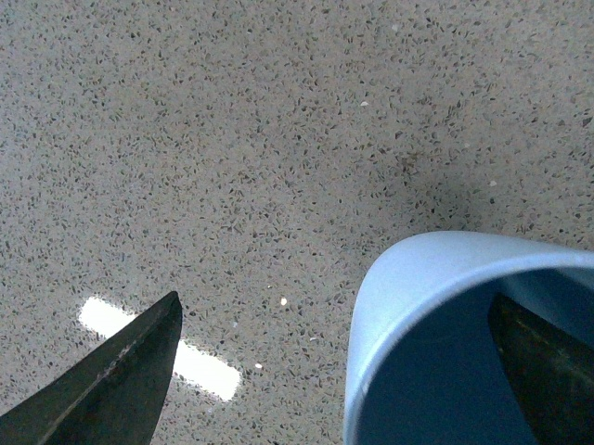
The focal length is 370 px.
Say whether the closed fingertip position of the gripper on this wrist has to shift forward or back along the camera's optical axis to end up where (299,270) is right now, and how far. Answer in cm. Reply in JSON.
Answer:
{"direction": "forward", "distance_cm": 8.5}

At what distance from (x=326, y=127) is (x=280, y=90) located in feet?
0.100

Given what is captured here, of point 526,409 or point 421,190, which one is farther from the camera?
point 421,190

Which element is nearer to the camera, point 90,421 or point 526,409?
point 90,421

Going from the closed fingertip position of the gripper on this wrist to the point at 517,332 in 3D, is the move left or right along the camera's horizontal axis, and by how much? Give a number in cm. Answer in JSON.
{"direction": "right", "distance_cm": 4.4}

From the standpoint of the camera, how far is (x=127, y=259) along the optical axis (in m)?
0.204

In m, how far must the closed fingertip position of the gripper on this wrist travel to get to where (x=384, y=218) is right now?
0.088

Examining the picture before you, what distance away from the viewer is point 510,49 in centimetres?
16.8

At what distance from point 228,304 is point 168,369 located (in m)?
0.103

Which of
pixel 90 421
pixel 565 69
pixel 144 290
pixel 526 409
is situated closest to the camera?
pixel 90 421

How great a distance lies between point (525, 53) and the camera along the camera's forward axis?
16.7 centimetres

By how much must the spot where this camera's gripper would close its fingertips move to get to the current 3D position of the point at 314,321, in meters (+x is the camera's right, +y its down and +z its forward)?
(0.000, 0.025, 0.084)

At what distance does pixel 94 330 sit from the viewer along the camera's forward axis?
0.209m

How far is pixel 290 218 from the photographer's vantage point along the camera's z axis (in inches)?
7.35

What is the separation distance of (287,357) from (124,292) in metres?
0.097

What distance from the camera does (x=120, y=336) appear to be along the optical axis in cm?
7.9

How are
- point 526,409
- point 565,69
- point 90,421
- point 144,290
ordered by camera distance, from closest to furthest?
1. point 90,421
2. point 526,409
3. point 565,69
4. point 144,290

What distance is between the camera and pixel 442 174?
173 millimetres

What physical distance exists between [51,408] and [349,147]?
0.154 metres

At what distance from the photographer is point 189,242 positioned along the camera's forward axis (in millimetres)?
197

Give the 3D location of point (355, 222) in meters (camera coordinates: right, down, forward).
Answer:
(0.029, -0.003, 0.181)

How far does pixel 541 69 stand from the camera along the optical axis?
0.545 feet

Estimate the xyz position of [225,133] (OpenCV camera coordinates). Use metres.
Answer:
(-0.037, -0.049, 0.193)

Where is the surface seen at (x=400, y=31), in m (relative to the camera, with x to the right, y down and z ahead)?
(0.050, -0.095, 0.177)

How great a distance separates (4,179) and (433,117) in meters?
0.244

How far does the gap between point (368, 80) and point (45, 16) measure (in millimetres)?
191
